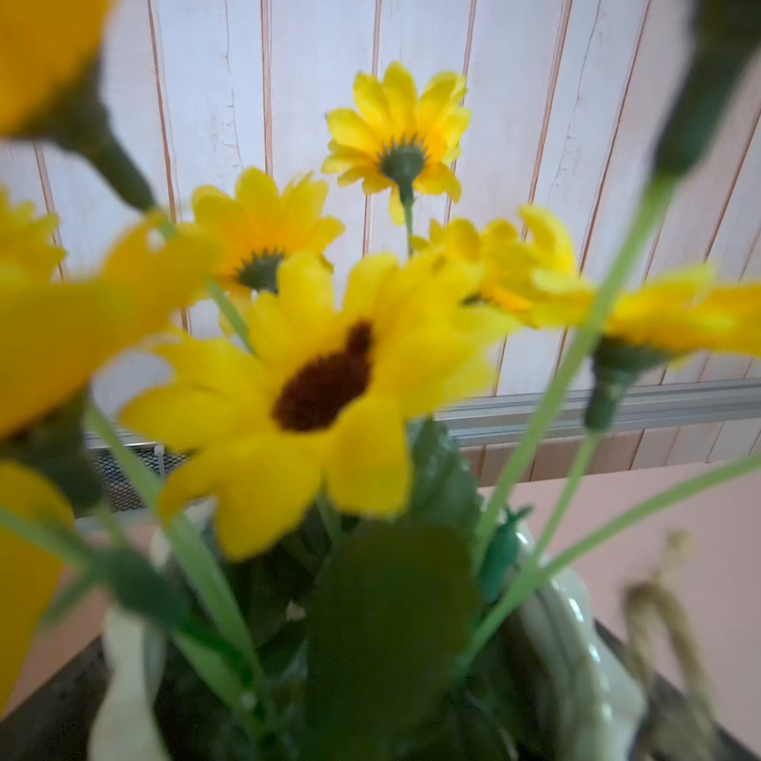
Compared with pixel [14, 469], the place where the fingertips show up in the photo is lower.
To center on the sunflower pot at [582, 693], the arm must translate right.
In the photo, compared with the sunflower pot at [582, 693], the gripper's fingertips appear higher.
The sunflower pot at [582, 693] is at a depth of 6.9 centimeters.
